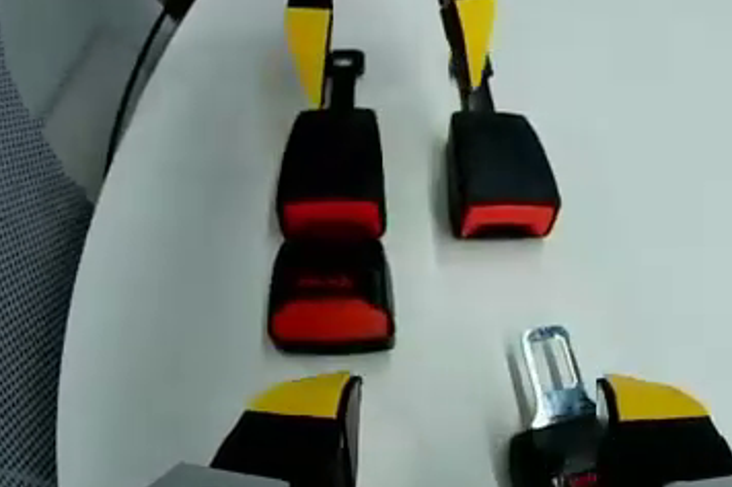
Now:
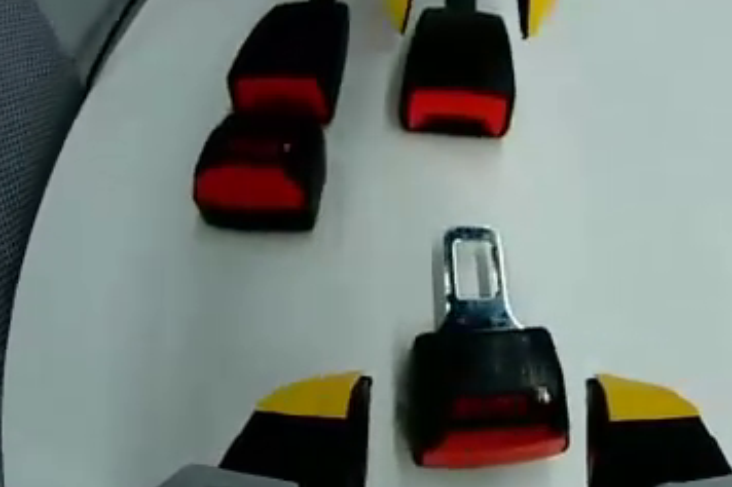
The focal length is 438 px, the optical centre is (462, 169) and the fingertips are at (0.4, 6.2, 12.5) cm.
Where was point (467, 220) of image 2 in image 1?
[538, 320]
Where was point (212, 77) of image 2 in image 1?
[243, 190]
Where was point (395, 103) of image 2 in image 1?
[444, 213]
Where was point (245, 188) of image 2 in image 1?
[327, 320]
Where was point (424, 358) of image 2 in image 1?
[520, 454]
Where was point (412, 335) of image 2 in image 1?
[505, 435]
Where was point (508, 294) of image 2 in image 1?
[585, 379]
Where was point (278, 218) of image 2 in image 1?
[363, 344]
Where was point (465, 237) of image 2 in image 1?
[540, 336]
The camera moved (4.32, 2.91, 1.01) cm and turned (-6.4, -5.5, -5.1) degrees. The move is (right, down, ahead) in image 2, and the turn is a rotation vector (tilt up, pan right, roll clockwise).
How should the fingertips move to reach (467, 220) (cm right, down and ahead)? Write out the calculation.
Match in image 1: (538, 320)
Lens distortion: small
Corrected for the turn = (538, 320) rotated by (6.4, 5.5, 5.1) degrees = (567, 277)
Disparity in x = 567 - 467 = 100 px
Pixels from centre = 567 - 462 = 105 px
Depth = (focal length * move right - pixels from centre * move ahead) / disparity = (438 * 4.32 - 105 * 1.01) / 100 = (1892.16 - 106.05) / 100 = 1786.11 / 100 = 17.9 cm
Right of the camera = (x - centre x) * depth / focal length = (467 - 462) * 17.9 / 438 = 0.2 cm
Down from the camera = (y - centre y) * depth / focal length = (220 - 169) * 17.9 / 438 = 2.1 cm
From the fingertips = (right, down, depth) - fingertips = (0.2, 2.1, 17.9) - (0.4, 6.2, 12.5) = (-0.2, -4.1, 5.4) cm
Between the fingers? no
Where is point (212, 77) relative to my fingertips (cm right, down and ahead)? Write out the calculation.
Match in image 1: (243, 190)
Lens distortion: too large to triangulate
Depth ~ 21.7 cm
Right of the camera ~ -14.2 cm
Down from the camera ~ -5.3 cm
From the fingertips = (right, down, depth) - fingertips = (-14.2, -5.3, 21.7) - (0.4, 6.2, 12.5) = (-14.6, -11.5, 9.2) cm
Between the fingers? no
